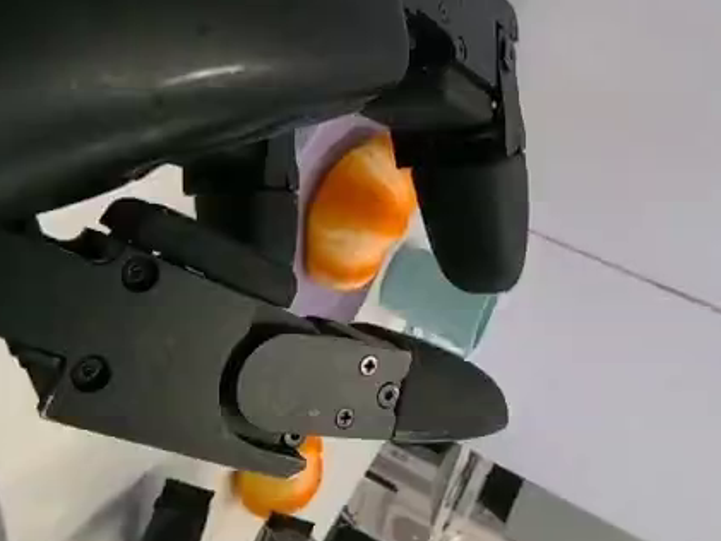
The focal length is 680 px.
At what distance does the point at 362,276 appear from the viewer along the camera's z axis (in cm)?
42.9

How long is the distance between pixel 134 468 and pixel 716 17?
543mm

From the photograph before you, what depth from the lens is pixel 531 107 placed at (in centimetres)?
65.9

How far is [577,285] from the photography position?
734 mm

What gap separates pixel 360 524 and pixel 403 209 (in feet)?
11.514

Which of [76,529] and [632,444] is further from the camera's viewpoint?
[632,444]

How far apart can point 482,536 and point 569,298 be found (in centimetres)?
286.3

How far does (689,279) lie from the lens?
25.86 inches

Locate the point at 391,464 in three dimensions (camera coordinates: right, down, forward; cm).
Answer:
(8.7, 53.5, 186.7)

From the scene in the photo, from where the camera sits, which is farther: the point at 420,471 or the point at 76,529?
the point at 420,471

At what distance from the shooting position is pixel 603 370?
2.534 feet

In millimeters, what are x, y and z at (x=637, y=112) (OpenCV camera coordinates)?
(257, -148, 602)

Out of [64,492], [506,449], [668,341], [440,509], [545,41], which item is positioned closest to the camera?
[64,492]

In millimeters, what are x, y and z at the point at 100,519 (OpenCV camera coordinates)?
(-123, 119, 334)

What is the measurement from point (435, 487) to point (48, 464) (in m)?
1.603

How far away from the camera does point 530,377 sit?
2.760 ft

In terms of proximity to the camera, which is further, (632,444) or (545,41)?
(632,444)

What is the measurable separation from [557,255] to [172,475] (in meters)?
0.487

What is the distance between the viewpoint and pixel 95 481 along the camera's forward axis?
318 mm

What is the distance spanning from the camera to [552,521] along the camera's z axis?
1.670m

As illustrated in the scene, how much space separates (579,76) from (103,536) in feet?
1.748

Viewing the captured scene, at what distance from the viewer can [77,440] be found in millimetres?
292

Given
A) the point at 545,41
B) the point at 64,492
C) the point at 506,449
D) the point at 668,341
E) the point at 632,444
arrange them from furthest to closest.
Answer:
the point at 506,449 > the point at 632,444 > the point at 668,341 > the point at 545,41 > the point at 64,492
